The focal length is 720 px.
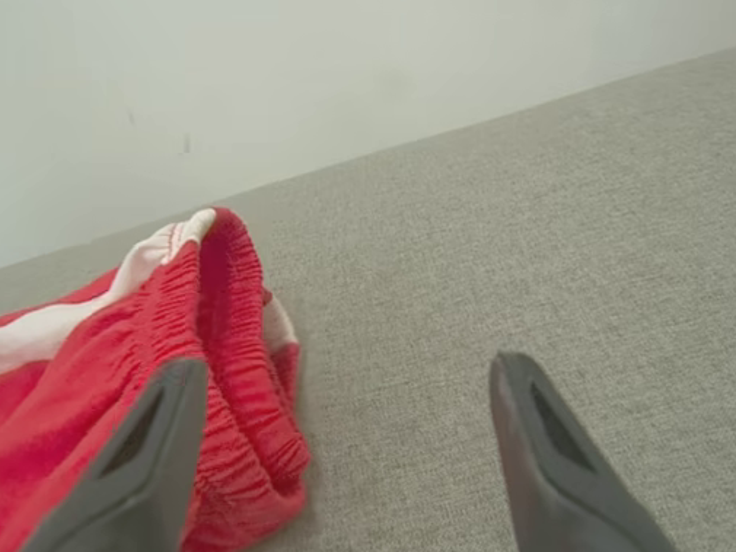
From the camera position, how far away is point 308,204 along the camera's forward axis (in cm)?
39.5

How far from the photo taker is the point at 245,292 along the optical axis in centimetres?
22.6

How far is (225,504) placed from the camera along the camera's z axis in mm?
183

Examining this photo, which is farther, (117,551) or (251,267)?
(251,267)

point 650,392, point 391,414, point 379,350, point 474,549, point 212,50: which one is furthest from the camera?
point 212,50

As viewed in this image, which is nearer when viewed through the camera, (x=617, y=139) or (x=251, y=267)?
(x=251, y=267)

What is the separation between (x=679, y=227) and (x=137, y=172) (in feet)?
1.570

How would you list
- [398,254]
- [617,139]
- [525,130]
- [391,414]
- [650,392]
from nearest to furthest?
[650,392] < [391,414] < [398,254] < [617,139] < [525,130]

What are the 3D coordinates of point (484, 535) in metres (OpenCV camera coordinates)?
(0.031, 0.069, 0.182)

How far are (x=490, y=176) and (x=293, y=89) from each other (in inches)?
11.46

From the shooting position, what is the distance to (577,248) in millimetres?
279

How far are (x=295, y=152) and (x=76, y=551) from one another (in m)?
0.567

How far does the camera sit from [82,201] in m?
0.635

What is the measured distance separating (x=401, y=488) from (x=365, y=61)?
0.458 meters

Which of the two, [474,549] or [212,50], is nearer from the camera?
[474,549]

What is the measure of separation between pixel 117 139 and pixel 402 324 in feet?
1.423

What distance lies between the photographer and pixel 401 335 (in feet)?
0.853

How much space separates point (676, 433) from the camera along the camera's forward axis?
7.57 inches

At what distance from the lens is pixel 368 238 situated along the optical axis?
1.095 feet

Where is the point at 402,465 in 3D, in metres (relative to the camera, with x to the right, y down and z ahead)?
(0.011, 0.057, 0.208)

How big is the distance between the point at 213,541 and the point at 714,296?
0.176 m

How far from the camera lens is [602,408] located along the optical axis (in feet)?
0.676

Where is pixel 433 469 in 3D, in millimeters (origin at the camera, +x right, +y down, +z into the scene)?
(20, 57, 204)
